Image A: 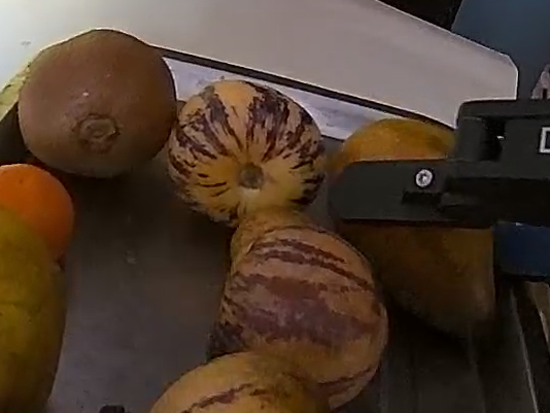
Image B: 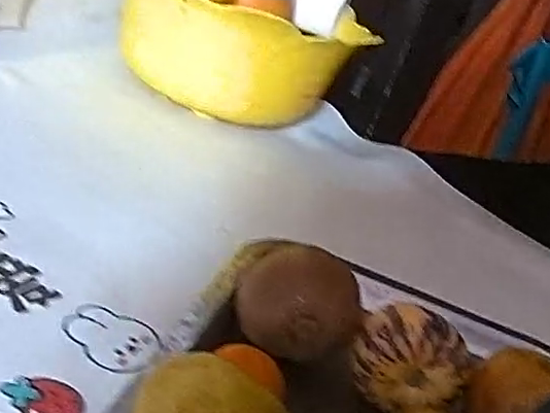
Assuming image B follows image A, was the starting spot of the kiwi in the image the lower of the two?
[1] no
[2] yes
1
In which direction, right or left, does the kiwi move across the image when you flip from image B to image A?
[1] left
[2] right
1
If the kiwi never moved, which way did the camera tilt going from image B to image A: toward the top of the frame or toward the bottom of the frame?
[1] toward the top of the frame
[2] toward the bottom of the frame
2
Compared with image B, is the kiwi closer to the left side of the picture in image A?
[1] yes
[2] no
1
